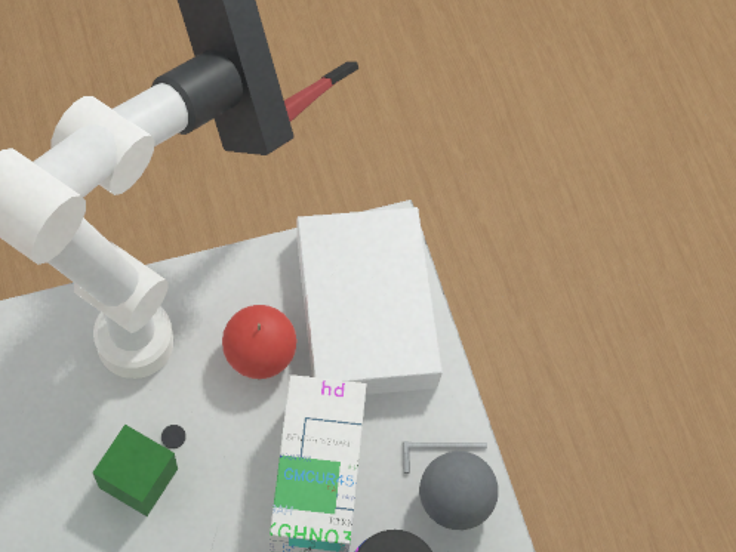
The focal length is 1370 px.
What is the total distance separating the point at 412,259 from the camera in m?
1.23

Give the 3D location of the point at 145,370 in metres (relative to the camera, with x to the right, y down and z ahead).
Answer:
(-0.196, 0.084, 1.200)

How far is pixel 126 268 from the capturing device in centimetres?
105.2

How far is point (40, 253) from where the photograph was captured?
0.86m

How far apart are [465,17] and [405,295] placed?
121.9 cm

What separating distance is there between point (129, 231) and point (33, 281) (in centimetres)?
16.9

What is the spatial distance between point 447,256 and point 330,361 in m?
0.98

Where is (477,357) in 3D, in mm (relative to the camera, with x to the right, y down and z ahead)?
(167, 124, 2089)

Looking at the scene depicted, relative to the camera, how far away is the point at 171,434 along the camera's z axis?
1194mm

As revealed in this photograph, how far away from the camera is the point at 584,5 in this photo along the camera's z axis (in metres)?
2.37

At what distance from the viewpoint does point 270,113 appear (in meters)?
1.10

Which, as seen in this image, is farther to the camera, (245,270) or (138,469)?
(245,270)

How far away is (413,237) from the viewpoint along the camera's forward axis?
1.24 metres

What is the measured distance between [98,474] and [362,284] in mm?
285

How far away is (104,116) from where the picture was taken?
1.00 m
